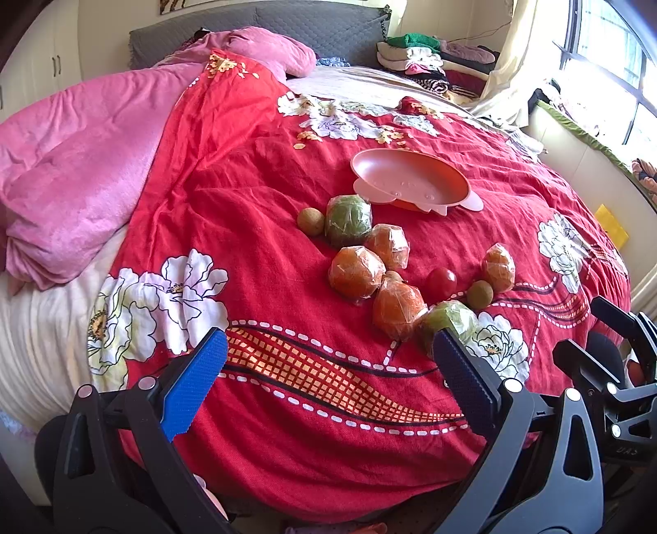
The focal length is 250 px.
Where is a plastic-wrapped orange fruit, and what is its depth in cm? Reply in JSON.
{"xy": [357, 269], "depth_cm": 18.0}
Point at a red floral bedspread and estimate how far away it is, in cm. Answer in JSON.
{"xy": [322, 420], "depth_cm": 13.7}
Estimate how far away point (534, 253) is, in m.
0.23
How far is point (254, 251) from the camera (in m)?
0.20
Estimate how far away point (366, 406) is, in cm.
14.4
